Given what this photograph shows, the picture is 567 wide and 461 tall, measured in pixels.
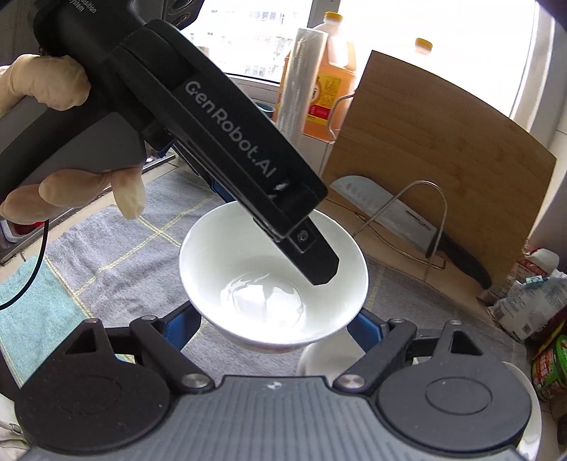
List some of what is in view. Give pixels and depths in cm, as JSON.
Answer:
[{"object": "bowl", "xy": [273, 283], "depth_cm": 14.9}]

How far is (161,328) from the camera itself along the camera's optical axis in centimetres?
9.7

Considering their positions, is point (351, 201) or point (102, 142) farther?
point (351, 201)

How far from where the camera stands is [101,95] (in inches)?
3.04

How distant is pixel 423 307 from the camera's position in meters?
0.33

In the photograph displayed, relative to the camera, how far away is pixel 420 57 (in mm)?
313

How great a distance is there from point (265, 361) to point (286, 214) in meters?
0.22

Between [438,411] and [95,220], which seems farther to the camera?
[95,220]

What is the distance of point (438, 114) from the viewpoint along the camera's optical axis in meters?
0.29

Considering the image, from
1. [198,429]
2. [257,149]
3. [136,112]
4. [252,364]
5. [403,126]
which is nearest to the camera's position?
[198,429]

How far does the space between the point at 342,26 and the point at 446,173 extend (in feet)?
1.04

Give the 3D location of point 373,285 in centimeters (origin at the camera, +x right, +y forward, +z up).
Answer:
(14.0, 35.2, -6.1)

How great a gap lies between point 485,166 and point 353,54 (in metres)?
0.29

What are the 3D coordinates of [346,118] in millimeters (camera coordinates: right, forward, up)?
(109, 357, 187)

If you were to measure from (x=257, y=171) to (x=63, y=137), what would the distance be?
0.304 feet

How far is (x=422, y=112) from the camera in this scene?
0.997ft

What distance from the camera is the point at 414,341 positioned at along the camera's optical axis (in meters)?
0.08

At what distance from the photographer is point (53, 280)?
251mm
